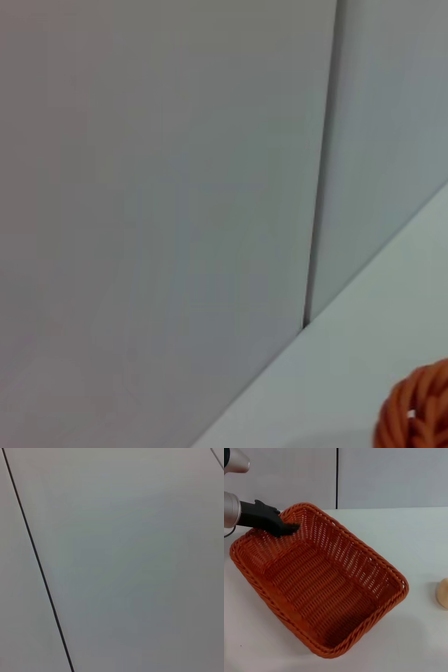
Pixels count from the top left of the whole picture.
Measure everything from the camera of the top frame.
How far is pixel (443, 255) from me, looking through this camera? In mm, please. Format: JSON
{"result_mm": 407}
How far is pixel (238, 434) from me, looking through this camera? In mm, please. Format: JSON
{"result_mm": 326}
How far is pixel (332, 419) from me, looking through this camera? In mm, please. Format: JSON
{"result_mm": 335}
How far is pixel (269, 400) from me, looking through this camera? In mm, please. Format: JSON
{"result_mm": 340}
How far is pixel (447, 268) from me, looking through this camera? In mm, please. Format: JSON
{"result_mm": 400}
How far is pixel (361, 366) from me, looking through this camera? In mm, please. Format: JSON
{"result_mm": 357}
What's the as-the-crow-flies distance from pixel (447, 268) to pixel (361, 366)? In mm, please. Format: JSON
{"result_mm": 85}
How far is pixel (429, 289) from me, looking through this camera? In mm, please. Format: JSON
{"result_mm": 391}
